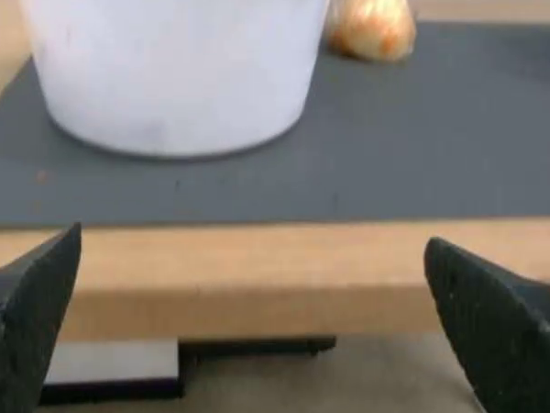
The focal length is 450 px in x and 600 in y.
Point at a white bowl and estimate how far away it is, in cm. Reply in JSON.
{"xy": [176, 32], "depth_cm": 22.9}
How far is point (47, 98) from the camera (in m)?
0.29
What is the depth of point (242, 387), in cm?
119.0
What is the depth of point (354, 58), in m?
0.44
